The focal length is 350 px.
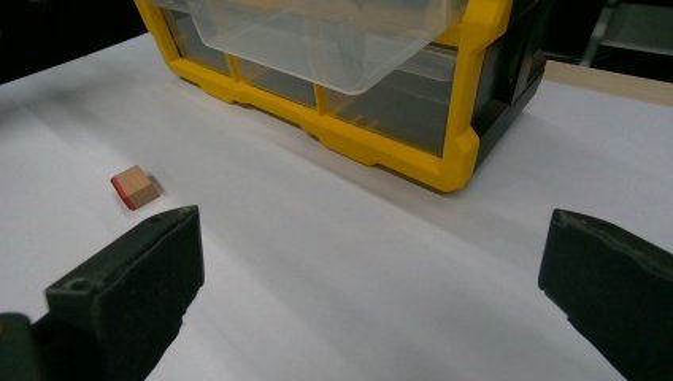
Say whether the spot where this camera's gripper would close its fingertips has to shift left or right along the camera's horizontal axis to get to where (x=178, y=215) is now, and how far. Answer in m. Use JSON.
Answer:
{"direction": "left", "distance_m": 0.046}

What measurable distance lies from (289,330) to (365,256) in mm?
67

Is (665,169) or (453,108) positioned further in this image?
(665,169)

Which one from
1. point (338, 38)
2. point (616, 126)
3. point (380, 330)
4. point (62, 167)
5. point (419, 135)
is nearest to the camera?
point (338, 38)

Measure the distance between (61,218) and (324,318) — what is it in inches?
9.30

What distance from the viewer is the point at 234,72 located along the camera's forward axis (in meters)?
0.357

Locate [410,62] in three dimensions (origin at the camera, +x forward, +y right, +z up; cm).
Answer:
(20.4, 4.4, 7.5)

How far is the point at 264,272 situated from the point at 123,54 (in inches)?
18.72

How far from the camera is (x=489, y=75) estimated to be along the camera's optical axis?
219 millimetres

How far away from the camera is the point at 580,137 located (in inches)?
11.52

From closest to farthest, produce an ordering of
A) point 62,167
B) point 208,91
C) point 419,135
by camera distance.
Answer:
point 419,135 < point 62,167 < point 208,91

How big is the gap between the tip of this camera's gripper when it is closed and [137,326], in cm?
7.0

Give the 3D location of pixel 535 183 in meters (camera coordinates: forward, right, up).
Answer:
(0.259, 0.151, 0.005)

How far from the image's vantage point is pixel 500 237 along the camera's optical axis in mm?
228

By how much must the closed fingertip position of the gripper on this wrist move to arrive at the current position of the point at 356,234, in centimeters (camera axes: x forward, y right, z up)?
(12.9, 0.5, -2.4)

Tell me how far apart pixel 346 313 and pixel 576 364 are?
0.391 ft

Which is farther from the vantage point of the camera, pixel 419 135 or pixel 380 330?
pixel 419 135

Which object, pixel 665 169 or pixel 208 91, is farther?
pixel 208 91

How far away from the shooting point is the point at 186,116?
375 mm

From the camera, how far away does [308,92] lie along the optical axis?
0.998ft

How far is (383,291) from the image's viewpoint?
20.9cm

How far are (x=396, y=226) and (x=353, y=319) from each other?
0.074 m

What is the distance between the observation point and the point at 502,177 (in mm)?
267

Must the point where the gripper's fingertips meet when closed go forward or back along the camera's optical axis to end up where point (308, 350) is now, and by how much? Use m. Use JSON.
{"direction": "forward", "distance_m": 0.076}

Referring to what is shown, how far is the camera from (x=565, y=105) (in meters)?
0.326

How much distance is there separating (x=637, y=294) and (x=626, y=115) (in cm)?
33.0

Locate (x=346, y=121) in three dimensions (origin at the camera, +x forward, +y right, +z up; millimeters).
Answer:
(291, 9, 58)
